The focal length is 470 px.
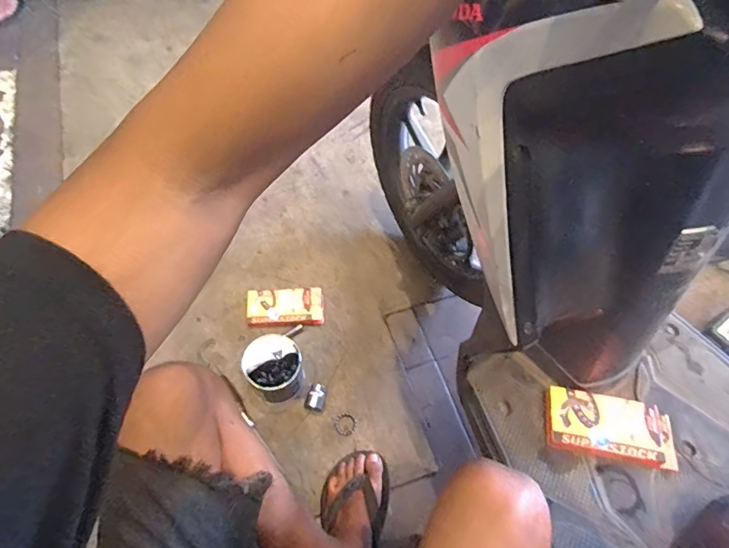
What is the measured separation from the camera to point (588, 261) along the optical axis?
1.530 ft

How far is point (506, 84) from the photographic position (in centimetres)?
35.1

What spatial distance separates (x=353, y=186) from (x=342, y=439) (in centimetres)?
64.7

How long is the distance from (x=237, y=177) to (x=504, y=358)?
55.7cm

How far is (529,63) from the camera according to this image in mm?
322

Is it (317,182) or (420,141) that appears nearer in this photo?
(420,141)

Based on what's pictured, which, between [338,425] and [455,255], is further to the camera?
[338,425]

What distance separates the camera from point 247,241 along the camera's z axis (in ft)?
3.71

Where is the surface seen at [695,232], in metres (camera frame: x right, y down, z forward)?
(0.302, -0.038, 0.425)

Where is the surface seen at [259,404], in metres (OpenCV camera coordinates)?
(-0.210, 0.259, 0.935)

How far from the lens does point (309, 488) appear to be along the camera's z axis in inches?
33.85

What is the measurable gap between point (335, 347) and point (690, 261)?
67.6 centimetres

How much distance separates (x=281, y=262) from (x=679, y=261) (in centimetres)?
84.2

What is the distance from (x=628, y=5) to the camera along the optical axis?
0.794ft

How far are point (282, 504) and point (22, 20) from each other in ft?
5.99

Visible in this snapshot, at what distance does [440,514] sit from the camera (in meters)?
0.47

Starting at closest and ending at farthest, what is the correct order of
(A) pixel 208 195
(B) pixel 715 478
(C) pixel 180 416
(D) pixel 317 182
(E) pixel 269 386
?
(A) pixel 208 195 → (C) pixel 180 416 → (B) pixel 715 478 → (E) pixel 269 386 → (D) pixel 317 182

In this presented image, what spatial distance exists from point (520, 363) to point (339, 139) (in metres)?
0.88

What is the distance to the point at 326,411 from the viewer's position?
92.4 centimetres

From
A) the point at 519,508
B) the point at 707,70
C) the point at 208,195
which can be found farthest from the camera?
the point at 519,508

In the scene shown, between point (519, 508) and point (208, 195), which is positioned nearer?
point (208, 195)

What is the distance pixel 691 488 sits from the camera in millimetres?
564

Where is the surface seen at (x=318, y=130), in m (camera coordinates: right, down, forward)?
(-0.021, -0.066, 0.214)
